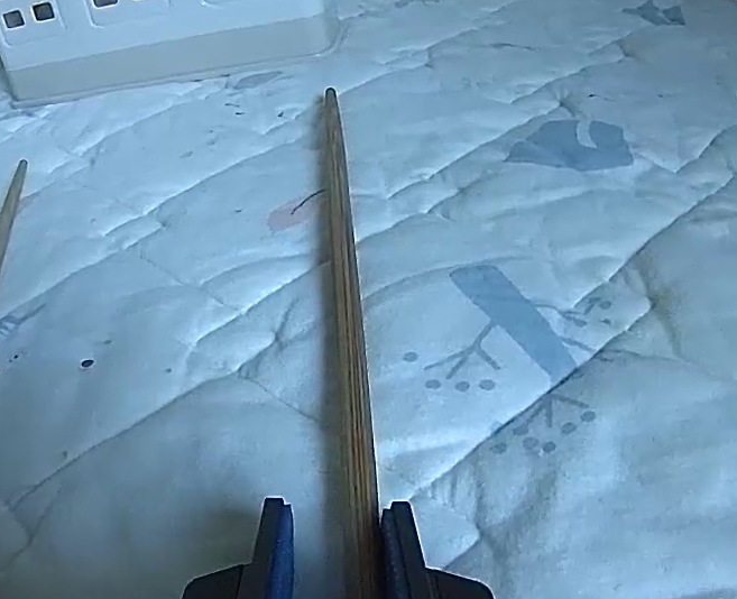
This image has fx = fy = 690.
Q: Relative to the camera, is point (663, 471) nearer than point (276, 377)?
(A) No (B) Yes
A: B
Q: Estimate how far from the lens point (497, 365) is.
(A) 7.0 cm (B) 3.2 cm (C) 15.4 cm (D) 1.5 cm
A: C
Q: Range to point (181, 422)?
(A) 10.4 cm (B) 7.1 cm (C) 4.8 cm (D) 15.2 cm
A: D
Q: Distance between point (165, 46) and point (293, 261) please
(A) 19.0 cm (B) 9.7 cm
A: A
Q: Under 20 cm from the camera, point (165, 46)?
(A) Yes (B) No
A: B
